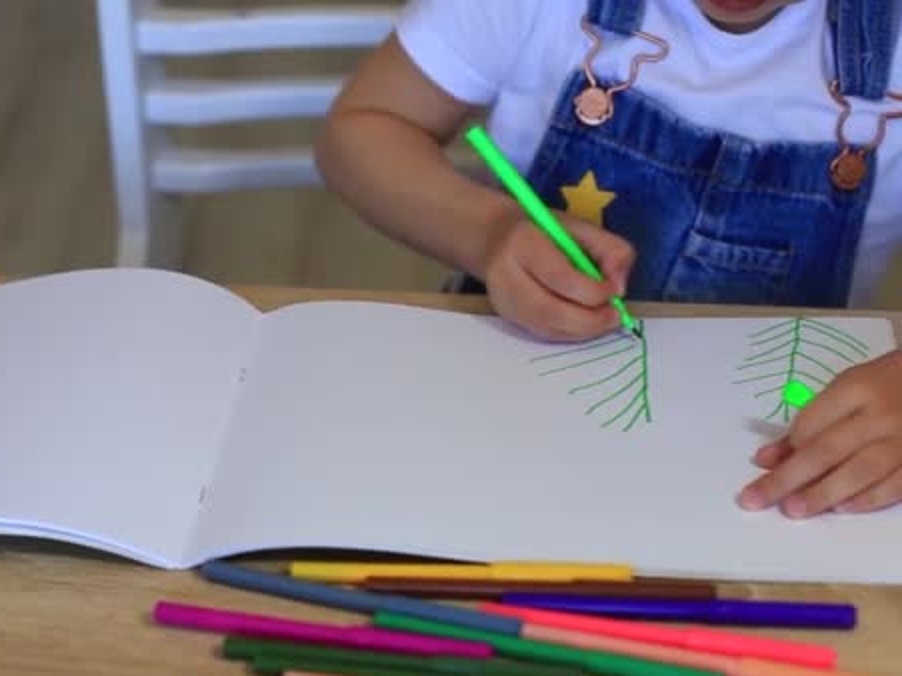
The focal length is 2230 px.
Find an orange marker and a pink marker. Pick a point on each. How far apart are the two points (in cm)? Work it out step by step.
Orange marker: pixel (677, 635), depth ≈ 87.6 cm
Pink marker: pixel (315, 633), depth ≈ 87.8 cm
Difference across the image ≈ 14.2 cm
Depth difference = 87.8 - 87.6 = 0.2 cm
Distance = sqrt(difference across the image^2 + depth difference^2) = sqrt(14.2^2 + 0.2^2) = 14.2 cm
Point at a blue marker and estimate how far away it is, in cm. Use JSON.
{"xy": [355, 597], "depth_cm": 89.3}
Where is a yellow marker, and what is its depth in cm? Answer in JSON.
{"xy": [463, 573], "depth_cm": 90.0}
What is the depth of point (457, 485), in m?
0.948
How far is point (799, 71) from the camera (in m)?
1.162
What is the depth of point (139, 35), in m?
1.384
